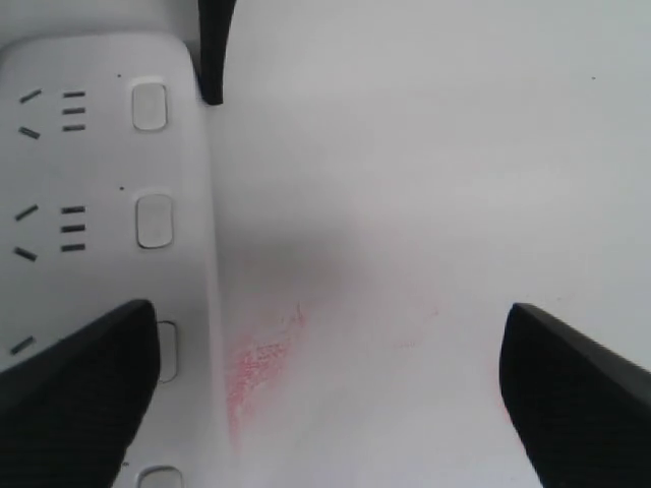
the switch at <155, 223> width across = 1.1 centimeters.
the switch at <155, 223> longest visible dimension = 1.8 centimeters.
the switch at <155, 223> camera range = 16.5 centimeters.
